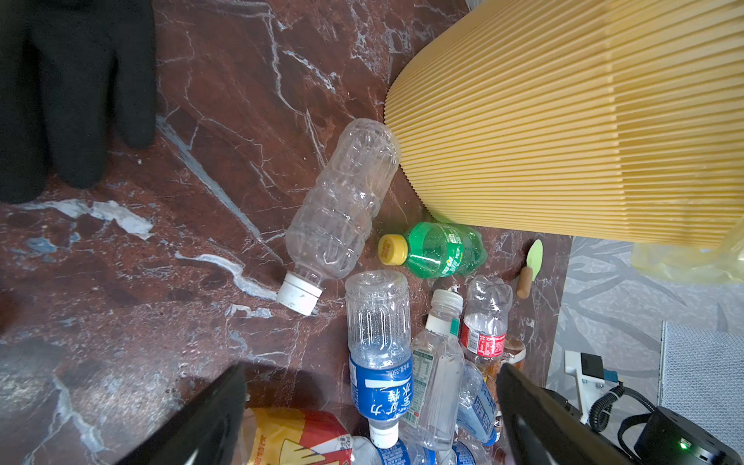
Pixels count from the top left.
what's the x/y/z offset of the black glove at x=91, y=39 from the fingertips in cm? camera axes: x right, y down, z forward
[-15.5, -15.1, 5.1]
